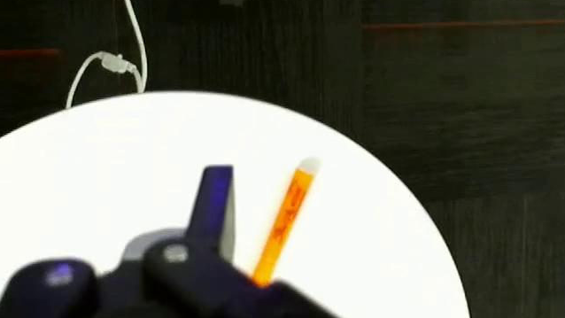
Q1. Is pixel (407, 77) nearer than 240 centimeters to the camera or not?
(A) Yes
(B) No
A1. A

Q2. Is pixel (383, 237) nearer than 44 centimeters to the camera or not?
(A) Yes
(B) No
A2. B

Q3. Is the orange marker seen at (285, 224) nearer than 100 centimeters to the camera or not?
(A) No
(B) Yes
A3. B

